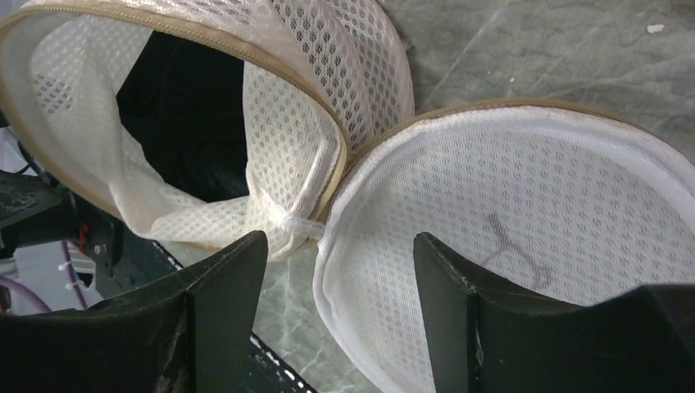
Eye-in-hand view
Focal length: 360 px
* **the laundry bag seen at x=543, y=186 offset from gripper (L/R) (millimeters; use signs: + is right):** 83
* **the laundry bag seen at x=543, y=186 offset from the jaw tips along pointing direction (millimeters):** 14
